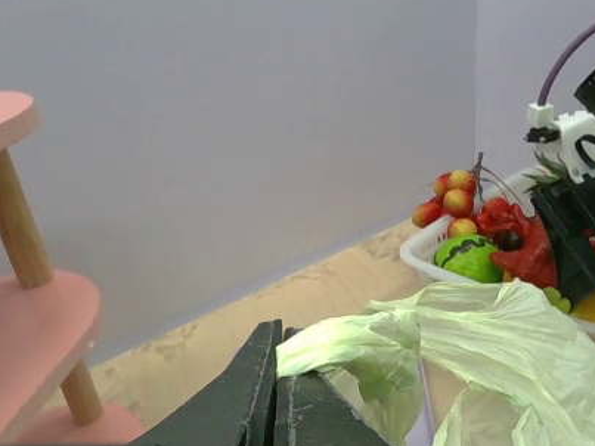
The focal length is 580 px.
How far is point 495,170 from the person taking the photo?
1.018m

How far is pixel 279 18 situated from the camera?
2.423 feet

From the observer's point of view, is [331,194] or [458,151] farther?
[458,151]

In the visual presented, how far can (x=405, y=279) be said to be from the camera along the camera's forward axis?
0.805 metres

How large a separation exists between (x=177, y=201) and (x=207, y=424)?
0.662 m

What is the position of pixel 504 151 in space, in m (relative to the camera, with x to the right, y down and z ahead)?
(0.358, -0.124, 0.989)

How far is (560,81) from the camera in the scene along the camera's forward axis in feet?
2.825

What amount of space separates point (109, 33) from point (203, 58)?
0.112 metres

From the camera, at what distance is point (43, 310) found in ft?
1.551

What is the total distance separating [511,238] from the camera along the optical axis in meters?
0.657

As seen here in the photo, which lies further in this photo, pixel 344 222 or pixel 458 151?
pixel 458 151

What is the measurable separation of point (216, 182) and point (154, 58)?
0.172 meters

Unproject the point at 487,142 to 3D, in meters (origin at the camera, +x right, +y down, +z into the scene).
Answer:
(0.337, -0.142, 1.011)

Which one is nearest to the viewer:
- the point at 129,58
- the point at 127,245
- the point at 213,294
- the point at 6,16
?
the point at 6,16

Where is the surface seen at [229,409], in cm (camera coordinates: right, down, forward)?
(-1.1, 3.0, 9.1)

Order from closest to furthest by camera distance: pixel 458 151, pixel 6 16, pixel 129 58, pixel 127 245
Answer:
pixel 6 16
pixel 129 58
pixel 127 245
pixel 458 151

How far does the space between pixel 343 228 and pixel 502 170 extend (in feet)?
1.053

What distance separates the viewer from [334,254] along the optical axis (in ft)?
2.929

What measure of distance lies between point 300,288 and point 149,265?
213mm

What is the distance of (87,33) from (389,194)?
1.704 feet

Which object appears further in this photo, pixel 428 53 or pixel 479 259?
pixel 428 53

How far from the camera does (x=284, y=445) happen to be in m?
0.078

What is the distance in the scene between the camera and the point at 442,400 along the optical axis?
0.583 metres
